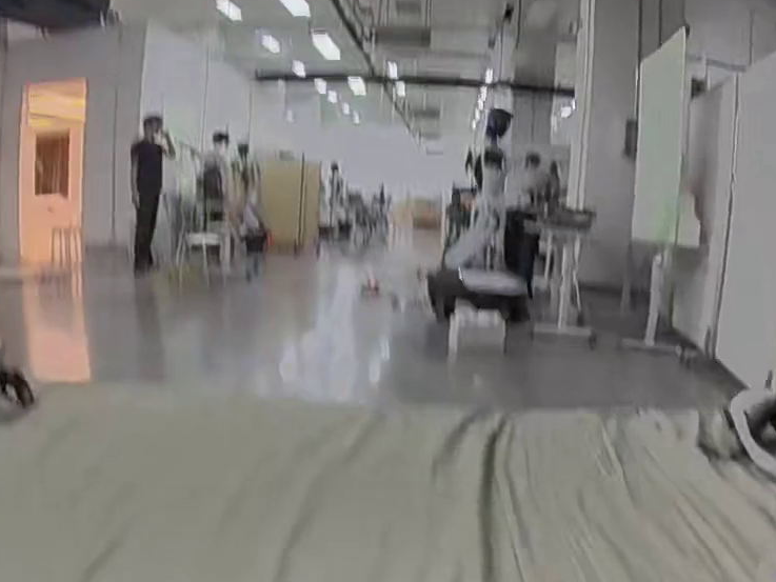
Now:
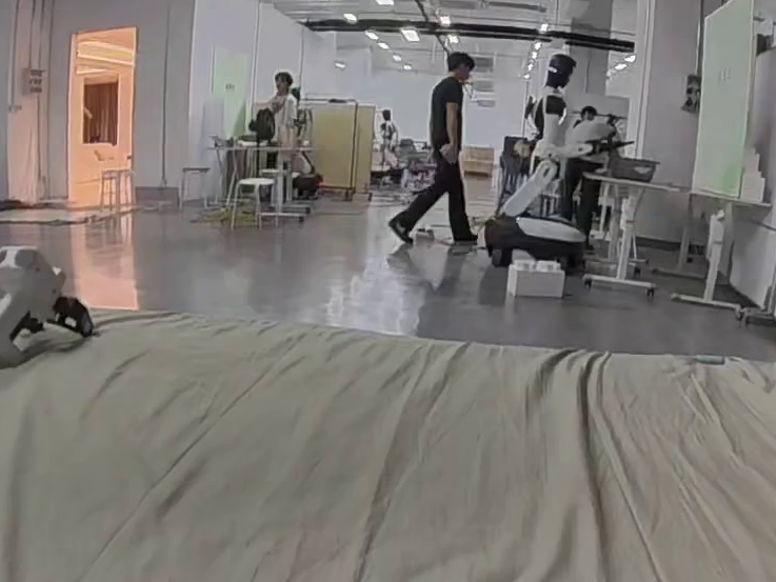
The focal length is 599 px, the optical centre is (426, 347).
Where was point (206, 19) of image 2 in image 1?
[155, 72]
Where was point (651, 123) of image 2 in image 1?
[591, 169]
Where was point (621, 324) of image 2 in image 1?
[563, 372]
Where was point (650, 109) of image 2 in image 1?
[590, 156]
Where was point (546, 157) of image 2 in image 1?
[486, 208]
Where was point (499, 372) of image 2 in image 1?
[412, 435]
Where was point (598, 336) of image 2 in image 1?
[539, 385]
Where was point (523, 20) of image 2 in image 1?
[468, 68]
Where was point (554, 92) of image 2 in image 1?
[492, 144]
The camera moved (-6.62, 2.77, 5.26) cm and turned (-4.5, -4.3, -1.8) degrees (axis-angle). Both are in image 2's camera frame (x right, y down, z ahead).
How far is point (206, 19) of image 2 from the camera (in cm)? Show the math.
Match in image 1: (155, 72)
Lens distortion: too large to triangulate
Depth ≈ 627.6 cm
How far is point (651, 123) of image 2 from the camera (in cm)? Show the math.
Match in image 1: (591, 169)
Lens distortion: too large to triangulate
Depth ≈ 530.7 cm
